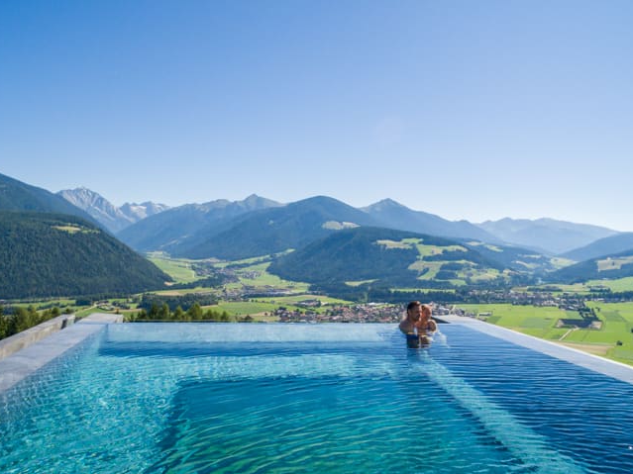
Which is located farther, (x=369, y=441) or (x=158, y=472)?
(x=369, y=441)

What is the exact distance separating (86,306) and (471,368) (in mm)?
82526

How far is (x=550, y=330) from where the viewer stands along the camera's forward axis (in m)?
48.6

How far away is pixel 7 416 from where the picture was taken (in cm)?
705

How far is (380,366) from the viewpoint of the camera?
1186 centimetres

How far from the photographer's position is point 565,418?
7701mm

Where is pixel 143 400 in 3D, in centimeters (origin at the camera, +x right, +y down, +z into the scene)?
(-361, 341, 869)

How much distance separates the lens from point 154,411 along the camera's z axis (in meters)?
8.04

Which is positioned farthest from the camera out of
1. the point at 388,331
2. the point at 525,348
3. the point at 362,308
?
the point at 362,308

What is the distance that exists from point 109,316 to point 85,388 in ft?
41.9

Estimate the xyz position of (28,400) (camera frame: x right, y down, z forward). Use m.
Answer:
(-5.51, 3.13, 7.94)

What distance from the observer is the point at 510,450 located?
6408 millimetres

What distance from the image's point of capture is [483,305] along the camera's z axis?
78330 mm

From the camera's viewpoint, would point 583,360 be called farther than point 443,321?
No

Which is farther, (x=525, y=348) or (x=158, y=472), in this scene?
(x=525, y=348)

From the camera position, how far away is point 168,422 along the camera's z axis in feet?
24.6

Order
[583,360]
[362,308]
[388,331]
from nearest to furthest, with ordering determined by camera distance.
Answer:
1. [583,360]
2. [388,331]
3. [362,308]

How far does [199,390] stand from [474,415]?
19.4ft

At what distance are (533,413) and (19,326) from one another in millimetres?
24734

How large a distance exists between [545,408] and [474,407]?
4.31 feet

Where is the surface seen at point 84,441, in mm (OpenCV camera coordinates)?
(-3560, 3155, 6397)

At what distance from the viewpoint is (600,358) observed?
39.6ft

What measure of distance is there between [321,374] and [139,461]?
19.2ft
